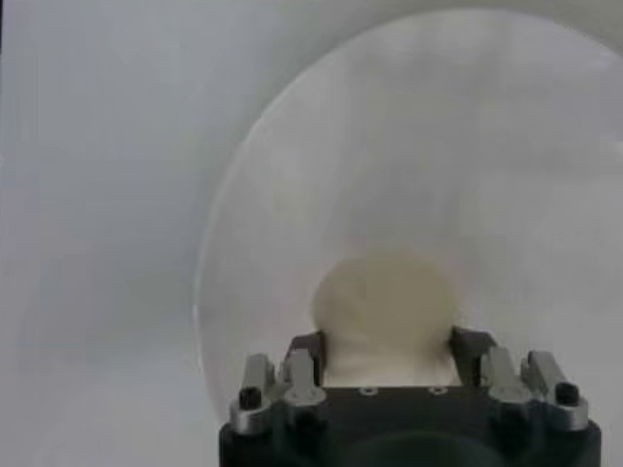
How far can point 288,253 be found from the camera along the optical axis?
0.261 m

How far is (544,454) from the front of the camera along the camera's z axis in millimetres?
128

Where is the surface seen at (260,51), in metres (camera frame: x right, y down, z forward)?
(-0.027, -0.098, 0.264)

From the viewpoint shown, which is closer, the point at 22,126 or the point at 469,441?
the point at 469,441

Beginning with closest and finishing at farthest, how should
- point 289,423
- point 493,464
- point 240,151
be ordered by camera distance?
point 493,464 → point 289,423 → point 240,151

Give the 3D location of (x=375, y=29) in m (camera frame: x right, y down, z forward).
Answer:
(0.033, -0.103, 0.241)

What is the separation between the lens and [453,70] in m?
0.251

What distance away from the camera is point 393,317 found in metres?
0.230

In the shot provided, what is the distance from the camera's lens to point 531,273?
0.893 feet

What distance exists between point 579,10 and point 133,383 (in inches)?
13.11

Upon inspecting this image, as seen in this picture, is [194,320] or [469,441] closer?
[469,441]

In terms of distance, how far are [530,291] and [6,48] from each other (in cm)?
31.0

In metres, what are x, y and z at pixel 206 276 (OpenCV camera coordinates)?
(-0.053, 0.022, 0.254)

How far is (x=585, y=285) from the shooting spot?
27.3 cm

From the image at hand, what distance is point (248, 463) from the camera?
13.6 cm

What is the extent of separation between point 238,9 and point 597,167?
223 mm

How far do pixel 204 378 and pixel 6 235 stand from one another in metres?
0.123

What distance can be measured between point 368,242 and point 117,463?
0.177 meters

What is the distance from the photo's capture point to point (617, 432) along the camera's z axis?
277mm

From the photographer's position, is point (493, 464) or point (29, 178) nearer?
point (493, 464)

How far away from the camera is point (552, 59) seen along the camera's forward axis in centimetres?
25.1

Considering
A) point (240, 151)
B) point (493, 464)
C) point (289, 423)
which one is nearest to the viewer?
point (493, 464)

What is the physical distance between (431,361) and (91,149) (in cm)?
20.3
